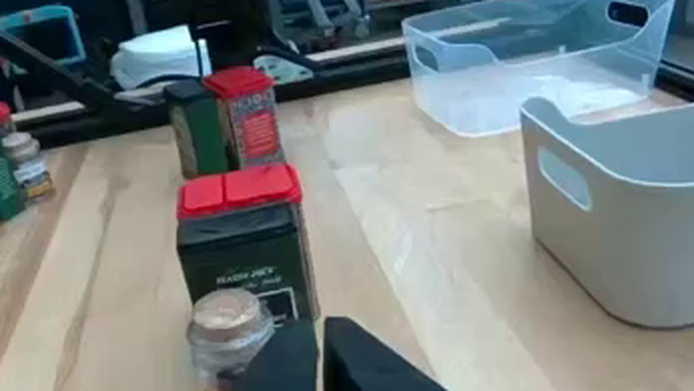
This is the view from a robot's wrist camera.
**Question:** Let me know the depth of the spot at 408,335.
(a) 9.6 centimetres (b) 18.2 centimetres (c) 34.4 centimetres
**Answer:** c

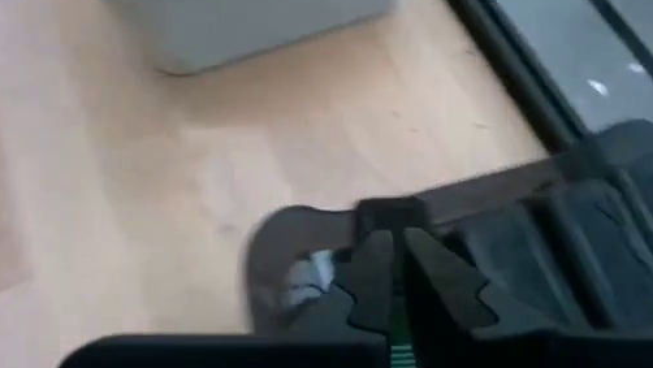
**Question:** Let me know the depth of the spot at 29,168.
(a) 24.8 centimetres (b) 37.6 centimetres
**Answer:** a

